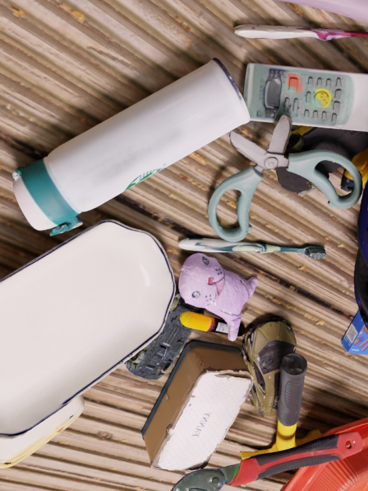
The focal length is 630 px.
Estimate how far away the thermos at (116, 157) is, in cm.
58.3
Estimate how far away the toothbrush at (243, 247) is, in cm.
72.7
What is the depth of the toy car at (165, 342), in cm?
73.1
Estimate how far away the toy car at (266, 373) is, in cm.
82.7
